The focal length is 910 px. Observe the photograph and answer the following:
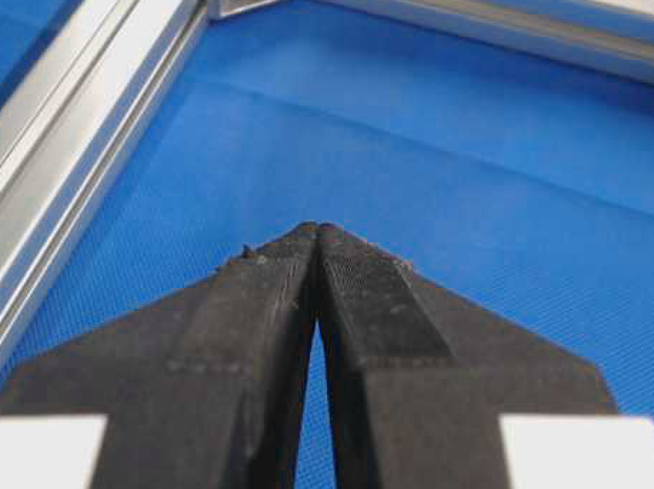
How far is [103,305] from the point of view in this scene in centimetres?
25.5

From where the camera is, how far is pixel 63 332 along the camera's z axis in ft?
0.817

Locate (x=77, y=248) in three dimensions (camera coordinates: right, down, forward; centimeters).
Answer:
(-7.3, 0.1, 26.5)

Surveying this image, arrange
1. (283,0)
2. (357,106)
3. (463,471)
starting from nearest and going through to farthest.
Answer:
(463,471)
(357,106)
(283,0)

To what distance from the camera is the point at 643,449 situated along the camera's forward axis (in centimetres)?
6.7

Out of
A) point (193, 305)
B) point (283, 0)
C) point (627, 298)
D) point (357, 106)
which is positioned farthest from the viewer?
point (283, 0)

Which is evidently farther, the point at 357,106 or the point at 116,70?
the point at 357,106

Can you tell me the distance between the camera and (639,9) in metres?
0.306

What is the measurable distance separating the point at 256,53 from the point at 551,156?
109 millimetres

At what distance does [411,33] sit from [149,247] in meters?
0.133

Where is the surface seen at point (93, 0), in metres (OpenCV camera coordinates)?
(-0.077, -0.081, 0.296)

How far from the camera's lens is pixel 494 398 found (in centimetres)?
7.3

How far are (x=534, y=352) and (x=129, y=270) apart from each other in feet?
0.647

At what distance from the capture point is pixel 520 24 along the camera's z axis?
1.060ft

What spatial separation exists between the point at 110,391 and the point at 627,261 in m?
0.233

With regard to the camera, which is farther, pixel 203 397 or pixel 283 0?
pixel 283 0

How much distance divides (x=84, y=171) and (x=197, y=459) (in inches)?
8.17

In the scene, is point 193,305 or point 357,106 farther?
point 357,106

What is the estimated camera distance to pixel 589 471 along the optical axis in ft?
0.215

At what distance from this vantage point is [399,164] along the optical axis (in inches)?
11.63

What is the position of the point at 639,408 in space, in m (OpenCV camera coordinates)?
(0.085, 0.045, 0.250)

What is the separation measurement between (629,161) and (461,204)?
0.062 meters

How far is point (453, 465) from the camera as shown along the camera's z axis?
66 mm
